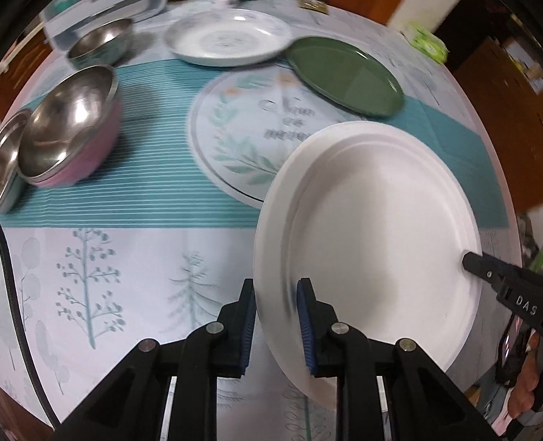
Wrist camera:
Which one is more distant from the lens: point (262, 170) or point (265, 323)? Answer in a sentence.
Of point (262, 170) and point (265, 323), the more remote from the camera is point (262, 170).
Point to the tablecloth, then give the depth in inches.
(122, 252), 6.1 inches
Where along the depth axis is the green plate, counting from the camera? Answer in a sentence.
The range from the camera to the green plate is 9.9 inches.
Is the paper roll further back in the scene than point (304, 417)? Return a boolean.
I can't tell, because I don't see any paper roll.
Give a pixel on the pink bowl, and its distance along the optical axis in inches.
(90, 158), 5.1 inches
